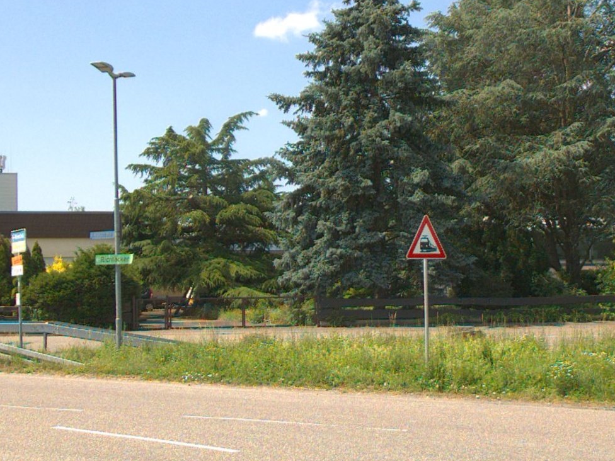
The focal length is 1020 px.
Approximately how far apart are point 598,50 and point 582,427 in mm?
31333

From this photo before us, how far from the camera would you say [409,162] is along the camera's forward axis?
1408 inches

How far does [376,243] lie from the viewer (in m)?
36.3

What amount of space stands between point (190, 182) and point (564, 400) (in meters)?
43.0

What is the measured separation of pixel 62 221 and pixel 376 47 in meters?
16.4

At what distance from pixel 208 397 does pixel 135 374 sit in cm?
398

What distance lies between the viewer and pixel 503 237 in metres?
41.6

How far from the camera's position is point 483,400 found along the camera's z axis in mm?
15454

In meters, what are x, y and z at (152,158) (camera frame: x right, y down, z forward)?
(-9.22, -4.10, 61.01)

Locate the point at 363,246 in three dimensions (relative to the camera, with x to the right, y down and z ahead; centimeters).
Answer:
(199, 54, 3588)

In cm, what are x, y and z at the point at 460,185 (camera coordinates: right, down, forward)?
(543, -153, 3622)

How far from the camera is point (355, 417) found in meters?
13.1

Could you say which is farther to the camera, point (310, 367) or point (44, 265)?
point (44, 265)

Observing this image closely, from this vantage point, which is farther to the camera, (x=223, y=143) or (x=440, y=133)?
(x=223, y=143)

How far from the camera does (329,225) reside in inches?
1400

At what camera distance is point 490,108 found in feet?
139

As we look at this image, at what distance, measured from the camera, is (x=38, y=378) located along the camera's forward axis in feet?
64.1

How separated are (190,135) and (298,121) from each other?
75.5 ft

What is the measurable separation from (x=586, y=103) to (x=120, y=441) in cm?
3509

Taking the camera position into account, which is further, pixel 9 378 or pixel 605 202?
pixel 605 202

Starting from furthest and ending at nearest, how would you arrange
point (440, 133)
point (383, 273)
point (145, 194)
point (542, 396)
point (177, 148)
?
1. point (177, 148)
2. point (145, 194)
3. point (440, 133)
4. point (383, 273)
5. point (542, 396)

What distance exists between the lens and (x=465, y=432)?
11.6 m

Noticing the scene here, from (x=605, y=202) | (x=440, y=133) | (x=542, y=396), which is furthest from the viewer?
(x=440, y=133)
